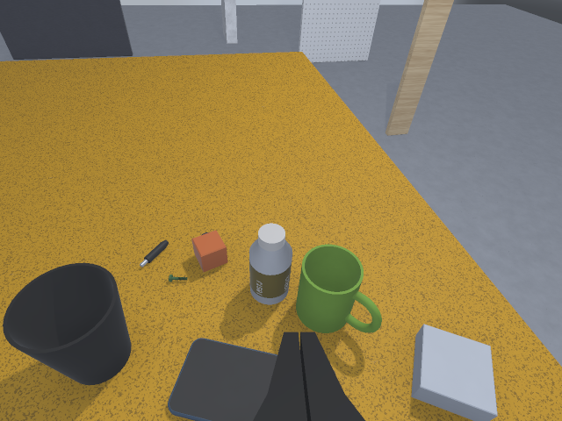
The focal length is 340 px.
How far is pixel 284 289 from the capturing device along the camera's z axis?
41.1 centimetres

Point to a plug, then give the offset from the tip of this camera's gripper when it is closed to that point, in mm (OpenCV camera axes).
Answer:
[154,253], offset (-180, 4, 325)

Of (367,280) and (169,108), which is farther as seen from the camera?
(169,108)

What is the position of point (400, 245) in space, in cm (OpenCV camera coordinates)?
(18.0, 5.2, 50.5)

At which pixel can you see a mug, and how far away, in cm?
(335, 277), 42.2 cm

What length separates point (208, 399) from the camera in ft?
1.089

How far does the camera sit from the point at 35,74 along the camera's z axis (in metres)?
0.878

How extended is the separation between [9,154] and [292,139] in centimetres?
53.7

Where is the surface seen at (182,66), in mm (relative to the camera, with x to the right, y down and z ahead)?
(-285, -417, 970)

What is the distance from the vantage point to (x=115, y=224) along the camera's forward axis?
19.94 inches

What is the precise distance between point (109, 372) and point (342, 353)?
9.66 inches

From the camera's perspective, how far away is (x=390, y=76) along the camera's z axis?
262.5 cm

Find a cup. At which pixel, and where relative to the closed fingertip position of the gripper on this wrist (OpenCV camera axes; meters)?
[69,317], offset (-0.227, 0.057, 0.215)

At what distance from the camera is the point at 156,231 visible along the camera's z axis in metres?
0.500

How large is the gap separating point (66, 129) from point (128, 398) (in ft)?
1.912

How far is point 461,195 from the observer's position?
1.591 m

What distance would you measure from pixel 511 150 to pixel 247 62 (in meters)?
1.676

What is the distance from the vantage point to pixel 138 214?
525 millimetres

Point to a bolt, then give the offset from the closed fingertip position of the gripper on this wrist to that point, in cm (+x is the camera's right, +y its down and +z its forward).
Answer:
(176, 278), offset (-14.3, 3.4, 30.0)

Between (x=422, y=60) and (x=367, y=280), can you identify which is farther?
(x=422, y=60)

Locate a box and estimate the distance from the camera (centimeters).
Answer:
(454, 374), 34.1 centimeters

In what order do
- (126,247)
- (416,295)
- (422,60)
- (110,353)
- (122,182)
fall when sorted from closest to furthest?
(110,353)
(416,295)
(126,247)
(122,182)
(422,60)

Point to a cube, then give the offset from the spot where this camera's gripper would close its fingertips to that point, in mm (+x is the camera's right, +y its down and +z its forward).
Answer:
[210, 251], offset (-99, -1, 299)
